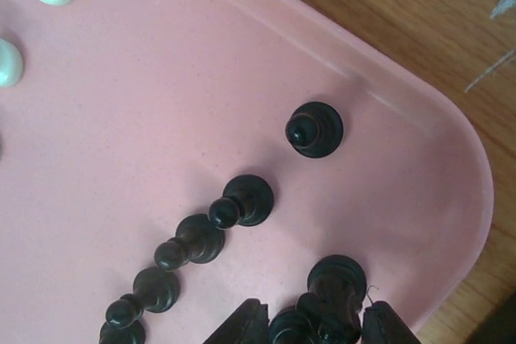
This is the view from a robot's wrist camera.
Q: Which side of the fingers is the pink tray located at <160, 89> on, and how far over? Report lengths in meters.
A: Left by 0.050 m
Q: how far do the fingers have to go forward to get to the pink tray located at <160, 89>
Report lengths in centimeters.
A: 4.9 cm
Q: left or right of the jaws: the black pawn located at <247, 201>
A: Left
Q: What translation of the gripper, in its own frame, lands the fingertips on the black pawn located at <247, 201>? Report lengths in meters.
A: Left by 0.020 m, up by 0.020 m and forward by 0.024 m
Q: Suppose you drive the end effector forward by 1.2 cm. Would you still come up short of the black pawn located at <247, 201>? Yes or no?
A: Yes
